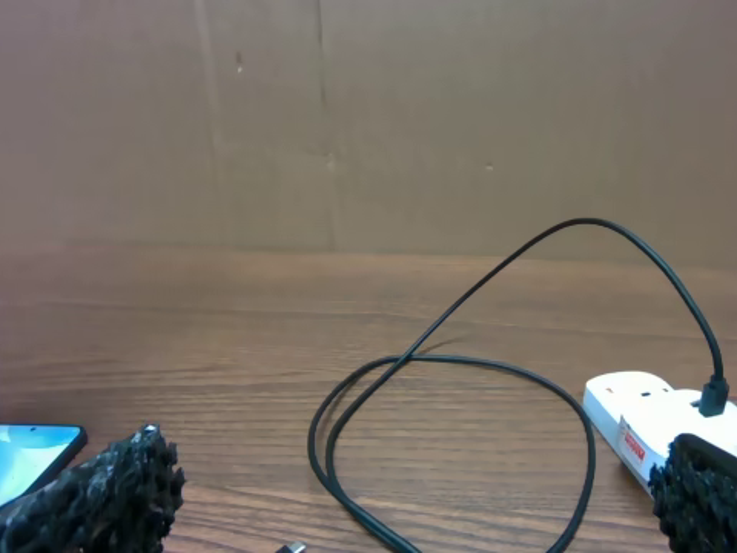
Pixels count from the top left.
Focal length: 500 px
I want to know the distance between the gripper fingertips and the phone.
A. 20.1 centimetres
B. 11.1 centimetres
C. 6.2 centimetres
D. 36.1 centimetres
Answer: D. 36.1 centimetres
